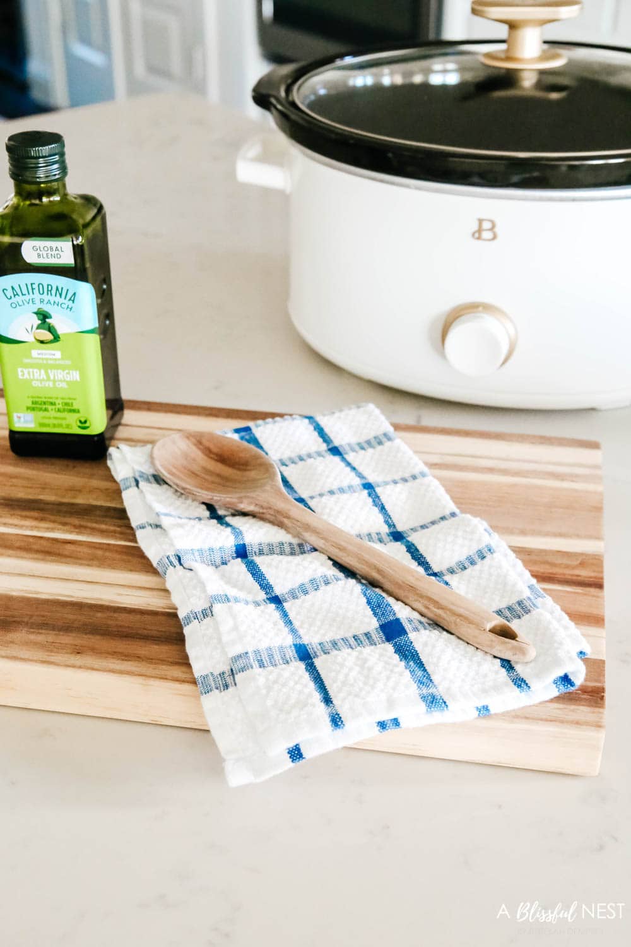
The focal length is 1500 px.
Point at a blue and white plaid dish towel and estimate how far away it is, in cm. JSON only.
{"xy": [328, 620], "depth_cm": 92.1}
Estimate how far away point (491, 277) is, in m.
1.091
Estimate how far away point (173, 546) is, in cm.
98.2
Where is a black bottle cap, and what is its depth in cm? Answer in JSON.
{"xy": [36, 156], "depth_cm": 97.5}
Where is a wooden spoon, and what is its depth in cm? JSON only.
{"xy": [274, 506], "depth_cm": 100.4}
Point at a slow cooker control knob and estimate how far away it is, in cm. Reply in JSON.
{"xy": [477, 338], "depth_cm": 109.9}
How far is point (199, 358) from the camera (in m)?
1.317
